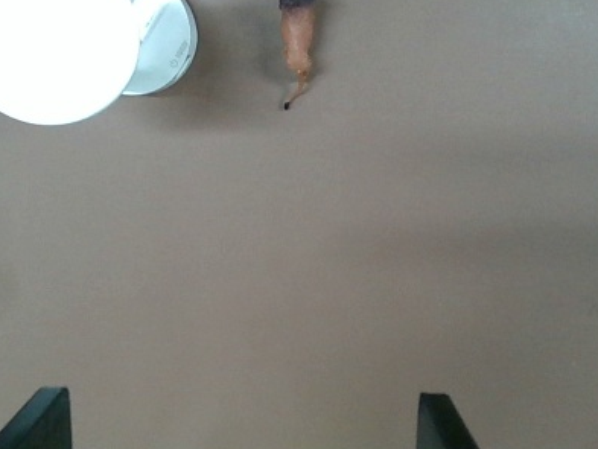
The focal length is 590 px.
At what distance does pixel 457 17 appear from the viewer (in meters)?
0.580

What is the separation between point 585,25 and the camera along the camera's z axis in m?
0.581

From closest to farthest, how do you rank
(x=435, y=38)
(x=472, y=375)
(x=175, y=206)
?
1. (x=435, y=38)
2. (x=175, y=206)
3. (x=472, y=375)

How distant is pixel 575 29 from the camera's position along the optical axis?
58.3 centimetres

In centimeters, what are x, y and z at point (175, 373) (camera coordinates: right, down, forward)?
(-14.2, 17.1, 67.8)

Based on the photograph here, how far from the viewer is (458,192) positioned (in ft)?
2.046

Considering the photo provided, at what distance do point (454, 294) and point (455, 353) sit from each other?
0.071 metres

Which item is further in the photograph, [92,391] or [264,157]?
[92,391]

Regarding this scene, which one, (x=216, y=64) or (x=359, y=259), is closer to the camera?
(x=216, y=64)

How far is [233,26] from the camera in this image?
58.3cm

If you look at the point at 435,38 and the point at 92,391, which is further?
the point at 92,391

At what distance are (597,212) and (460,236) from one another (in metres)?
0.145

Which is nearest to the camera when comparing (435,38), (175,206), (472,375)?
(435,38)

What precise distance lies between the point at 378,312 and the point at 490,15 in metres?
0.329

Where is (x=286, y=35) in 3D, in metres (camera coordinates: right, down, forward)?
(-0.011, -0.174, 0.538)

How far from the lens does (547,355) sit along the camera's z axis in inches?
26.34

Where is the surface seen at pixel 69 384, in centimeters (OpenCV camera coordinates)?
(-26.8, 18.6, 68.4)

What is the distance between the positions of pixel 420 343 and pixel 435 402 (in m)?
0.541

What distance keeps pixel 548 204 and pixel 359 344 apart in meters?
0.253

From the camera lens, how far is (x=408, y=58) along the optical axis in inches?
23.23

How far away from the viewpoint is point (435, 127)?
0.607 meters

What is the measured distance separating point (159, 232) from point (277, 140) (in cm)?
16.3

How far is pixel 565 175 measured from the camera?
619mm
